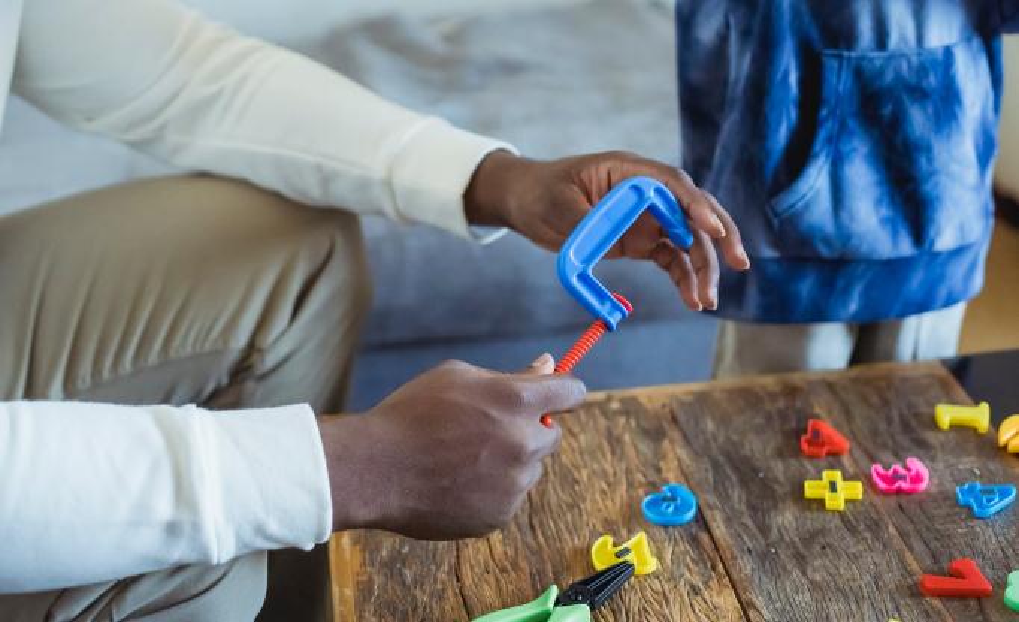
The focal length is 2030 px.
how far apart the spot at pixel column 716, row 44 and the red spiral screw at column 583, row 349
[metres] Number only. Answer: 0.35
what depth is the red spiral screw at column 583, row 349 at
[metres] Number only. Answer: 1.31
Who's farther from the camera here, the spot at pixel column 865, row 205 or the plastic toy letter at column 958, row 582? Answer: spot at pixel column 865, row 205
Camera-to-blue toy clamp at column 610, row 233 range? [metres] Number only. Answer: 1.36
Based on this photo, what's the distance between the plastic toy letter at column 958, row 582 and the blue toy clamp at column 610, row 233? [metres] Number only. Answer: 0.32
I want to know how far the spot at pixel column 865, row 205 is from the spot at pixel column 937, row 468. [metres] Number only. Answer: 0.22
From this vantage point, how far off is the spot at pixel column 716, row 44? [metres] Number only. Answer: 1.55
